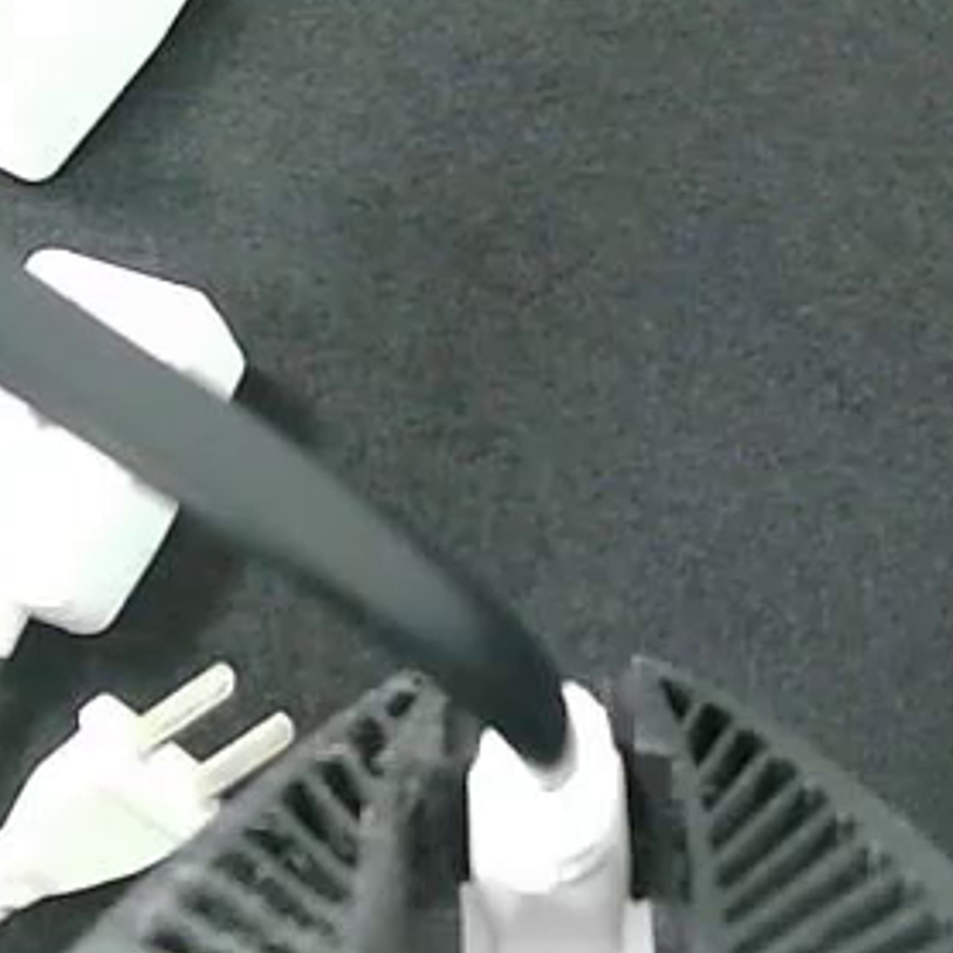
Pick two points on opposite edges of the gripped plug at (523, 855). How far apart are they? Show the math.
True span: about 1.2 cm
Endpoints: (467, 855), (629, 855)
Span in pixels = 629 - 467 = 162 px
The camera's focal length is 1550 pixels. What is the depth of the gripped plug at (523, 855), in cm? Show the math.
Depth = focal length * true span / span in pixels = 1550 * 1.2 / 162 = 11.5 cm
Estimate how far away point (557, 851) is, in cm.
11.7
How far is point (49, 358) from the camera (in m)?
0.080
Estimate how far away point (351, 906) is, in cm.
10.1
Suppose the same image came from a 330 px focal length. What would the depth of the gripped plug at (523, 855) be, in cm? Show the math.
Depth = focal length * true span / span in pixels = 330 * 1.2 / 162 = 2.4 cm
